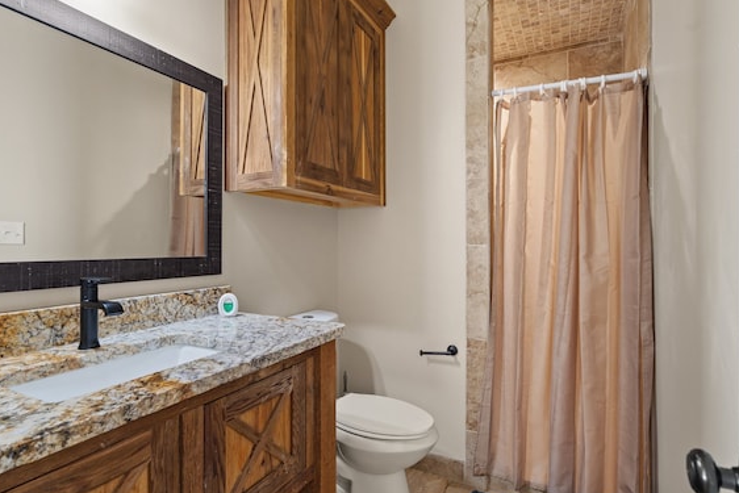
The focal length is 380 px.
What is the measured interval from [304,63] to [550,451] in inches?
78.1

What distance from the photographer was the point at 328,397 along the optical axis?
1180 millimetres

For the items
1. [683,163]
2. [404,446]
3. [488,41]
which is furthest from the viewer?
[488,41]

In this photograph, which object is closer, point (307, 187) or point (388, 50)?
point (307, 187)

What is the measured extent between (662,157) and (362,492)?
1793 millimetres

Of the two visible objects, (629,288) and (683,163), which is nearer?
(683,163)

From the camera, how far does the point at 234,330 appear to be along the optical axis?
1.22 m

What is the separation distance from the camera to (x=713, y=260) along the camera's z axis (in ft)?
3.00

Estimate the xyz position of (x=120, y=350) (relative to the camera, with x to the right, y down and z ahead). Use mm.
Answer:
(-674, 280, 1027)

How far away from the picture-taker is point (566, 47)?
279 cm

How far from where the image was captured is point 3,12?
936 millimetres

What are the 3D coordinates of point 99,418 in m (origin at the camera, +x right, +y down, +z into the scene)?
(-0.43, 0.27, 0.61)

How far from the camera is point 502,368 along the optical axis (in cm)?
188

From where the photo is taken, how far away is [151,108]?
1290 mm

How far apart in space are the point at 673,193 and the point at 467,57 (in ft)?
3.74

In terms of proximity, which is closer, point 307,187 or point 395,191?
point 307,187

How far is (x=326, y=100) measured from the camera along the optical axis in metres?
1.65

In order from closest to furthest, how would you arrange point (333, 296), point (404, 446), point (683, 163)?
1. point (683, 163)
2. point (404, 446)
3. point (333, 296)

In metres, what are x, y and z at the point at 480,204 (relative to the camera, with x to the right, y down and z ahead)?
(0.55, -0.21, 1.90)

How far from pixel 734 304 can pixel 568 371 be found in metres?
1.05

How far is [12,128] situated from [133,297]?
21.8 inches

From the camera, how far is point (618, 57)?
2667mm

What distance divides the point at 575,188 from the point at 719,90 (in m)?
0.88
